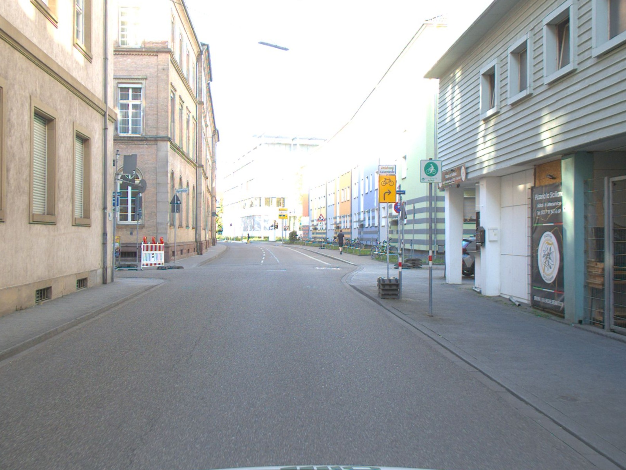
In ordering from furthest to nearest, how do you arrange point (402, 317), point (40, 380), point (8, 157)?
1. point (402, 317)
2. point (8, 157)
3. point (40, 380)

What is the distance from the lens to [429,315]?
12.8m

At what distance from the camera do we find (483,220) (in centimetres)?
1681

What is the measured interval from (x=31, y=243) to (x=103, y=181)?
19.6 feet

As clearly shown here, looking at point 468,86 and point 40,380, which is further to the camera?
point 468,86

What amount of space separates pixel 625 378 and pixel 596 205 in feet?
15.7

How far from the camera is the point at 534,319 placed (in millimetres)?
12474

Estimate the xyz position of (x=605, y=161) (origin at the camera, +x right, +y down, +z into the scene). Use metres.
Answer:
(5.34, -1.27, 11.68)

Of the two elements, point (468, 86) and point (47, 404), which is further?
point (468, 86)

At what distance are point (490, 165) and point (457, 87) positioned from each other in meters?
3.76

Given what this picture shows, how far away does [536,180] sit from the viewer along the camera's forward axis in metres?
14.3

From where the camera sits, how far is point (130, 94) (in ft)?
103

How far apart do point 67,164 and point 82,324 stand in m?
4.68

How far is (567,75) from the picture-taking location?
11422 millimetres

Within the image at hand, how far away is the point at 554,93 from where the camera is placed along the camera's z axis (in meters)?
12.1

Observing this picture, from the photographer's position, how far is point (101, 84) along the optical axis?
17878mm

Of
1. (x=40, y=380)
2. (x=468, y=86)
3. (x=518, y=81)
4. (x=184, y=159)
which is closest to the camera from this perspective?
(x=40, y=380)

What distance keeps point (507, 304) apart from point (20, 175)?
426 inches

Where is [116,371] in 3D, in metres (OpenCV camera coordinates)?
(-2.43, 1.61, 7.76)

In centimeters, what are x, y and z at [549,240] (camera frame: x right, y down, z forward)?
(487, 11, 1313)

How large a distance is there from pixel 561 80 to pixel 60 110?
10.6 meters

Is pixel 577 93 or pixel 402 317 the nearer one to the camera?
pixel 577 93

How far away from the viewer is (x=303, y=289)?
18.1m
